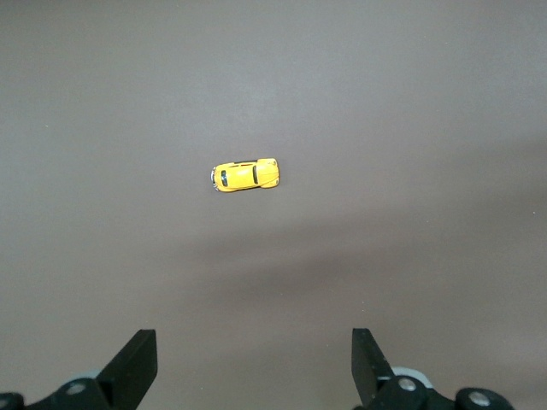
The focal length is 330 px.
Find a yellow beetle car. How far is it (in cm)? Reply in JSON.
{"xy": [231, 177], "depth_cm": 53.0}
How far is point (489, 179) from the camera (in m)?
0.567
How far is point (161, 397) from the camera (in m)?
0.624
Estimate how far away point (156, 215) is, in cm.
56.7
